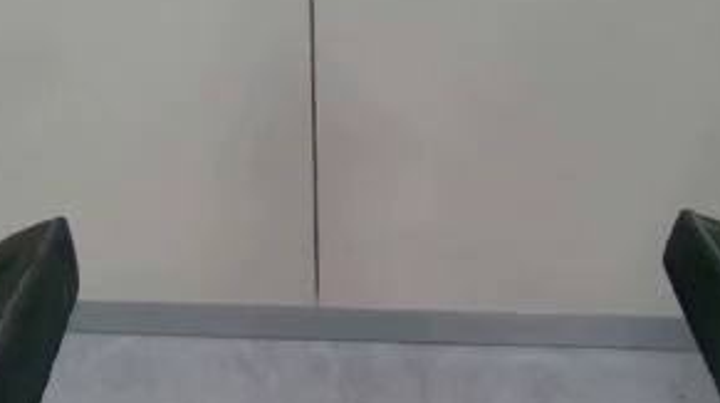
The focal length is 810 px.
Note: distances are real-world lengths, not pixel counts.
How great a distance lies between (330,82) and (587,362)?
1.667 ft

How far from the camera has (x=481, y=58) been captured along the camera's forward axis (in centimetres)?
72.0

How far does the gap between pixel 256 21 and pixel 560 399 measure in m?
0.570

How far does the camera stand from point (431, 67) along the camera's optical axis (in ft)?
2.385

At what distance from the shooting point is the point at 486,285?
89.3 centimetres

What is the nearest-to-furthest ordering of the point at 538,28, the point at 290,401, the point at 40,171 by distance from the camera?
1. the point at 538,28
2. the point at 40,171
3. the point at 290,401

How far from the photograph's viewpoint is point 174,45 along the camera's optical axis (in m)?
0.713

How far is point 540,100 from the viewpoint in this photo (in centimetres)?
74.6

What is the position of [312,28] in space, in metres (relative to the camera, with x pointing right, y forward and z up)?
(-0.041, 0.704, 0.146)

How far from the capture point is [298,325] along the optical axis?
1.014 meters

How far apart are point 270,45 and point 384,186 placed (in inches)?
7.30

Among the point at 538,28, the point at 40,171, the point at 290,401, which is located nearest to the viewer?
the point at 538,28

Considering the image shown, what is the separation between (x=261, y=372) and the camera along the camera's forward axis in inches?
38.81

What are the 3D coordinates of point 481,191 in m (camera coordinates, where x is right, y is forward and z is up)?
(0.119, 0.811, 0.008)

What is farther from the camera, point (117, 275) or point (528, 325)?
point (528, 325)

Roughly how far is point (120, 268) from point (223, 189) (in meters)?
0.169

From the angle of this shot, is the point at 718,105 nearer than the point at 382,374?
Yes

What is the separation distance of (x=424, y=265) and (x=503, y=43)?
268 millimetres

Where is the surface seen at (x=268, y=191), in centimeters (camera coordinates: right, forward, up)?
(-9.3, 81.3, 0.9)

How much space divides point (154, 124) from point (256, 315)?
330 mm

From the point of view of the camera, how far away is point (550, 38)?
0.708 metres

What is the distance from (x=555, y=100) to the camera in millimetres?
746

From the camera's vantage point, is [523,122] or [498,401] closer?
[523,122]
